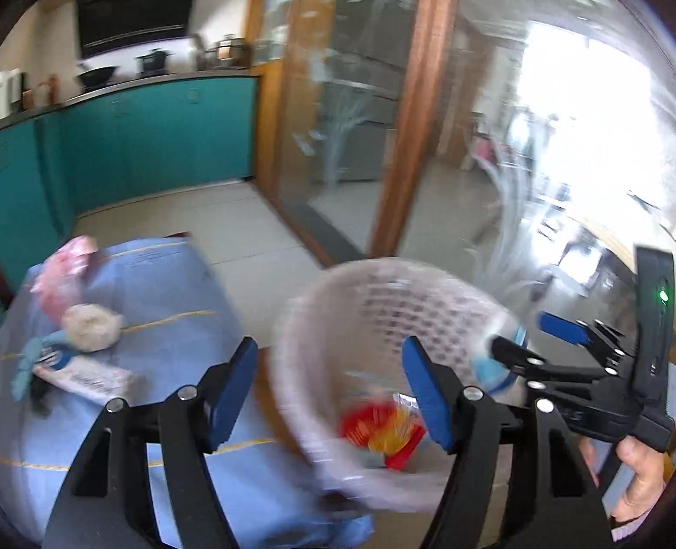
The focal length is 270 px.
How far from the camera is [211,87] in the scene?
1.155 metres

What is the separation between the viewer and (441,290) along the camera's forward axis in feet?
1.091

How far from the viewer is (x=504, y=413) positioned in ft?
0.222

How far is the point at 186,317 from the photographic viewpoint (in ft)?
0.861

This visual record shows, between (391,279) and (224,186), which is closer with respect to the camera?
(391,279)

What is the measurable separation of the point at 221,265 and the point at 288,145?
25.42 inches

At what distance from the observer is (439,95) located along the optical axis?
0.474m

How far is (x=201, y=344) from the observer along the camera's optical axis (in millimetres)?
241

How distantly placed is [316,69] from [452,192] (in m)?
0.752

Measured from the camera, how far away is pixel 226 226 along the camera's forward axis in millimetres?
1257

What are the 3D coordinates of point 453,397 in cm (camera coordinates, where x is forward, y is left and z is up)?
(7.7, -3.9, -4.1)

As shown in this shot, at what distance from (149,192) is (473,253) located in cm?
175.6

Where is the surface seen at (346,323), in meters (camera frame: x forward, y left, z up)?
(0.327, -0.011, -0.061)

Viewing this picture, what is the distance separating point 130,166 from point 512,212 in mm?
1823

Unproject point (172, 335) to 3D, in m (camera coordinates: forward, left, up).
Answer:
(0.241, 0.178, -0.066)

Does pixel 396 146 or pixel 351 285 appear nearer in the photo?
pixel 351 285

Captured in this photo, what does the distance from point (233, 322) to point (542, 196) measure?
0.544 metres

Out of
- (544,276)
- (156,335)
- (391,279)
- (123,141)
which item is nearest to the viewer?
(156,335)

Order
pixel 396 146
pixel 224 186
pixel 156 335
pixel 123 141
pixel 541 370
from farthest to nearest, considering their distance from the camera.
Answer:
1. pixel 224 186
2. pixel 123 141
3. pixel 396 146
4. pixel 156 335
5. pixel 541 370

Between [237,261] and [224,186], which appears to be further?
[224,186]

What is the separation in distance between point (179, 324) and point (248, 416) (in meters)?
0.133

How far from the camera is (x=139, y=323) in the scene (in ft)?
0.789

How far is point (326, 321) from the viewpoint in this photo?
28.5 centimetres
